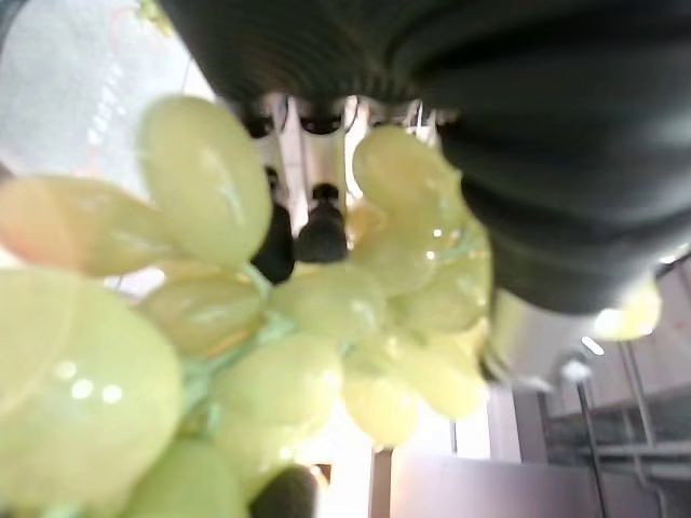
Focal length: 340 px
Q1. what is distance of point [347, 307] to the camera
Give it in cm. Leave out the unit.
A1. 9.6

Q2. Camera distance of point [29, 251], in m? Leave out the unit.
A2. 0.076

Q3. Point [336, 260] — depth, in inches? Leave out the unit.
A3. 3.9

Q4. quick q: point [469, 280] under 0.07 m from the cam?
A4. no

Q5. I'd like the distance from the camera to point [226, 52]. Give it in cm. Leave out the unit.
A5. 6.7

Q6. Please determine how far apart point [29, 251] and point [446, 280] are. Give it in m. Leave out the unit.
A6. 0.103

